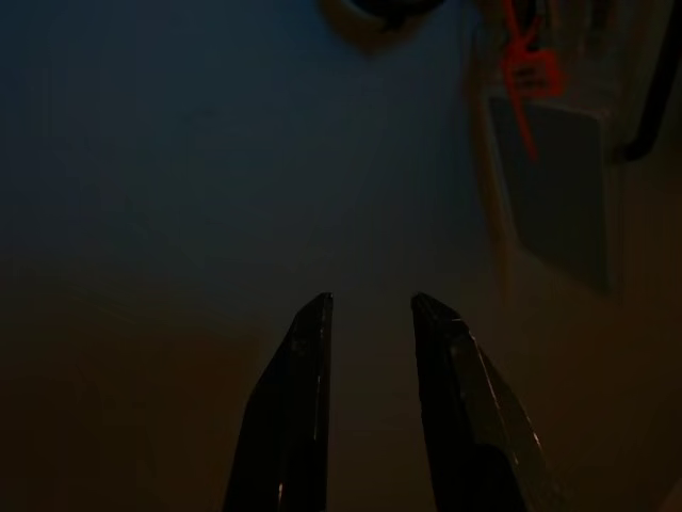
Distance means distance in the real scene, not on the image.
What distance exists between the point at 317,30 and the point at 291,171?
0.048 metres

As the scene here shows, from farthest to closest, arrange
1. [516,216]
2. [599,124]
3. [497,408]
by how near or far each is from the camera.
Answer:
[516,216]
[599,124]
[497,408]

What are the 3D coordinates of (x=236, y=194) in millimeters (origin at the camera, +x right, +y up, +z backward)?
(-37, 22, -150)

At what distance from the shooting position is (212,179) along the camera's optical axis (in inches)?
5.71

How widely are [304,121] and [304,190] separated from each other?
2.5 centimetres

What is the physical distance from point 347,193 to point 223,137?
0.167ft

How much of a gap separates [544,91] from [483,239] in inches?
2.90

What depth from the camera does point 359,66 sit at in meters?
0.152

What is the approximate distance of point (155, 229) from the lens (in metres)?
0.144

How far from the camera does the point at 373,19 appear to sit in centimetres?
14.8

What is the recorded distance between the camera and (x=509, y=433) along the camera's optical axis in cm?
6.6

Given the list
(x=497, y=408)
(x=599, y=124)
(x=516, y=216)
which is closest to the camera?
(x=497, y=408)

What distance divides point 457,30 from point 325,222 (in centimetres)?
8.8

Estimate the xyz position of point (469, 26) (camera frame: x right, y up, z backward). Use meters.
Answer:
(0.049, 0.088, -0.161)

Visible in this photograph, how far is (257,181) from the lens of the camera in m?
0.152

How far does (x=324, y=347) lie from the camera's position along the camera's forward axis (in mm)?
86

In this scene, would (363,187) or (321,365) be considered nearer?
(321,365)

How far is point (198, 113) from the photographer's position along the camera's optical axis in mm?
136

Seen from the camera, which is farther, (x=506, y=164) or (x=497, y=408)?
(x=506, y=164)

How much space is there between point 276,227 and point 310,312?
7.0 centimetres

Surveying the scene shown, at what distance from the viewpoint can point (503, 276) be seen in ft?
0.722

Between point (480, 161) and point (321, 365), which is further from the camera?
point (480, 161)

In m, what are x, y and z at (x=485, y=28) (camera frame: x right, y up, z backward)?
(0.055, 0.087, -0.161)
